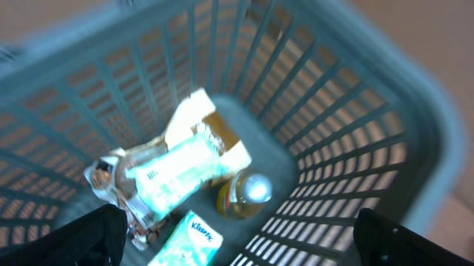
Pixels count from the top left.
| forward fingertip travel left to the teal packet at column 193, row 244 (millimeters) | 112 |
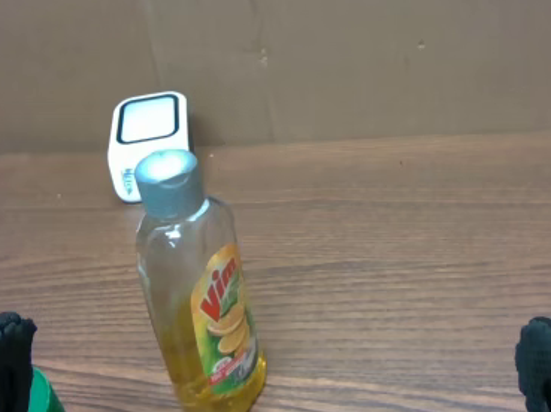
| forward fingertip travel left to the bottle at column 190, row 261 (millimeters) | 126 |
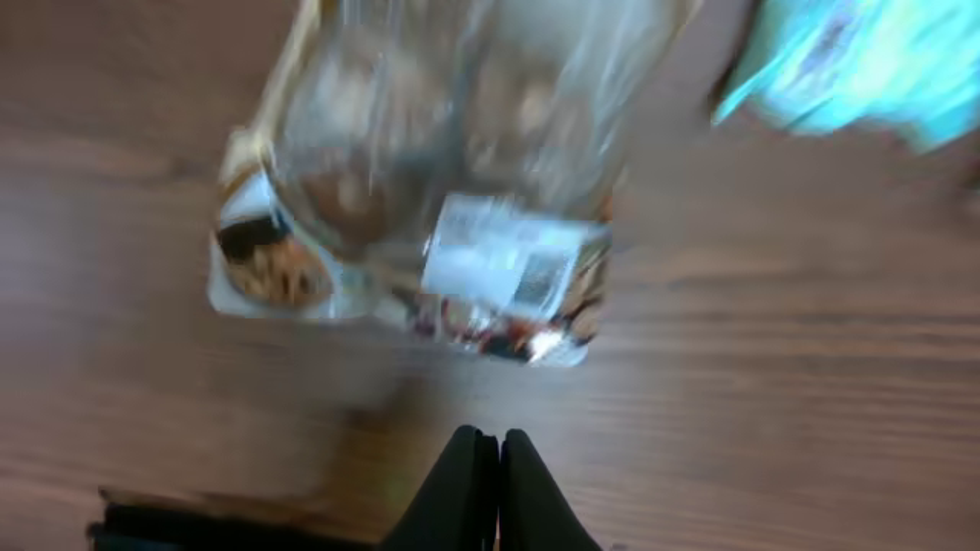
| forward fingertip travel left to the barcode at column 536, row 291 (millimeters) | 84 |
